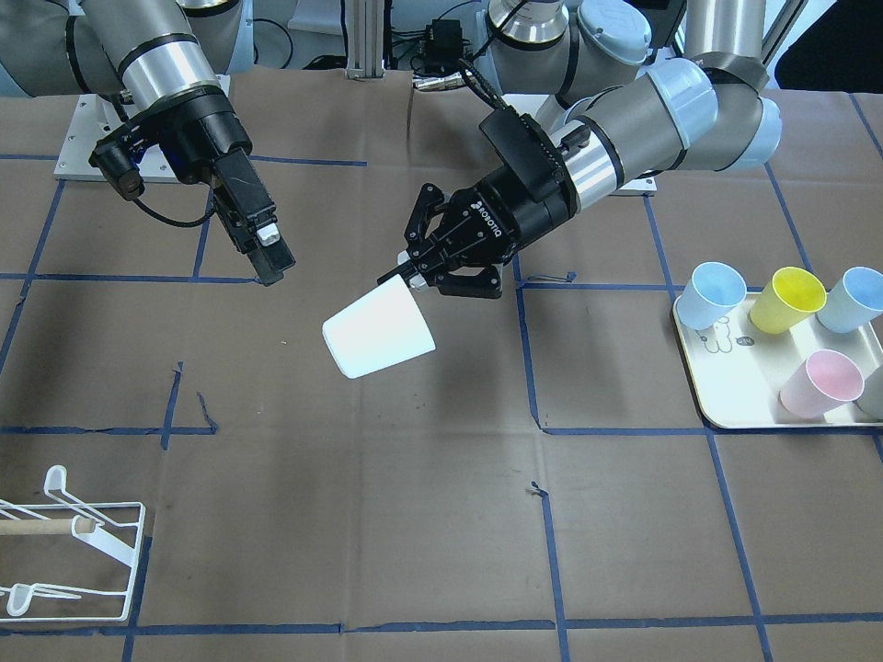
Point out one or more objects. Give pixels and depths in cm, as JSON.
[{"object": "pink cup", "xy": [827, 379], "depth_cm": 88.1}, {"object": "yellow cup", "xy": [790, 296], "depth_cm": 94.1}, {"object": "aluminium frame post", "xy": [366, 19], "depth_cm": 109.4}]
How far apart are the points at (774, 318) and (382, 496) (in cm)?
62.1
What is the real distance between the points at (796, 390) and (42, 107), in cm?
127.6
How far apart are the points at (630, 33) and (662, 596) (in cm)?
76.5
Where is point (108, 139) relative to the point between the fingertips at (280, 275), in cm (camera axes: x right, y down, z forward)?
-12.8, -10.6, -6.9
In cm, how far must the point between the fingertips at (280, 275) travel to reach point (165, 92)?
18.2
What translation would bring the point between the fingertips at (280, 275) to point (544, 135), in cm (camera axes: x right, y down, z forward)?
22.8, -10.1, -9.7
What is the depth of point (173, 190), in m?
1.04
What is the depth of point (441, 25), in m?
2.26
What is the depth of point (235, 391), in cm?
87.4
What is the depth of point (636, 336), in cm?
94.5
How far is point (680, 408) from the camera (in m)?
0.89
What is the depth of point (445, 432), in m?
0.86
